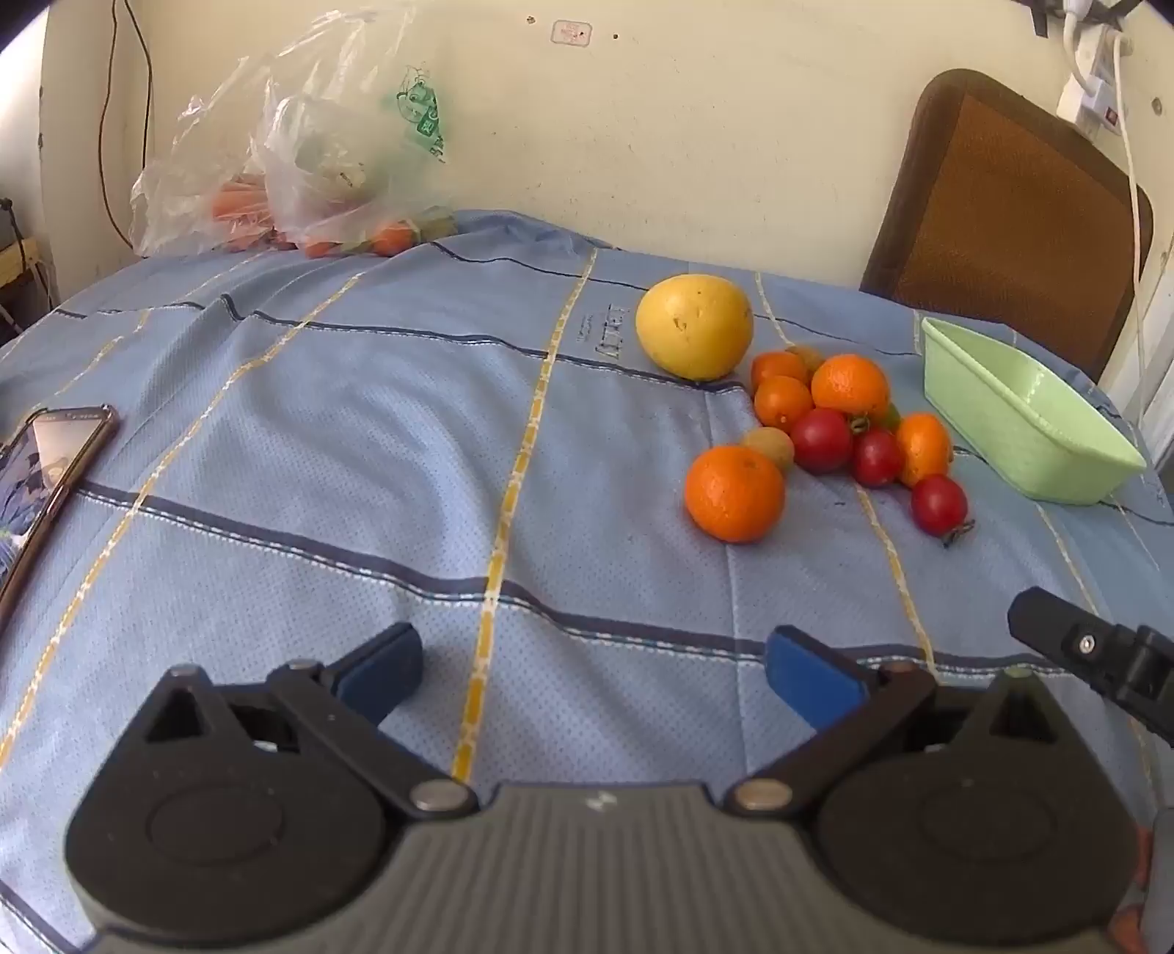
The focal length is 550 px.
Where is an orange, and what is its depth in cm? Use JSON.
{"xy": [735, 494], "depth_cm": 18.8}
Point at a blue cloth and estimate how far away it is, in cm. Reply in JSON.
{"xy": [299, 481], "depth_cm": 18.5}
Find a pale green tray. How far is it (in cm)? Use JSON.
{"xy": [1033, 428], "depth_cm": 24.1}
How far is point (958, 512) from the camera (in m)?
0.211
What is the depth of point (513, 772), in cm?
12.7
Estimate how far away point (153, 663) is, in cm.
12.1
